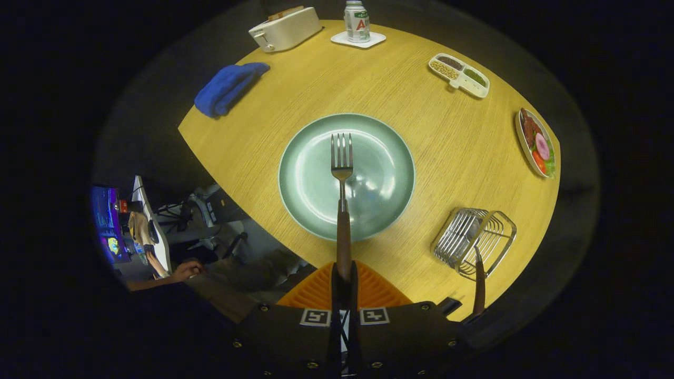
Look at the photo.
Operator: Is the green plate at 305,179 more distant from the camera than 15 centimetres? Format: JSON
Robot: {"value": true}
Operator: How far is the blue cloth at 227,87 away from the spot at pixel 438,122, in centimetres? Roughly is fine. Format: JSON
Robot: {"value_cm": 44}
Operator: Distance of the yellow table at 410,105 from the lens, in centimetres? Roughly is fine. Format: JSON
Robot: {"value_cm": 26}
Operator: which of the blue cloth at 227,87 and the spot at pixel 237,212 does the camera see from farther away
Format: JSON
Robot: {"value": "spot at pixel 237,212"}
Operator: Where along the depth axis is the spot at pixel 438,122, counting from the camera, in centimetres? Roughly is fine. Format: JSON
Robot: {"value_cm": 25}
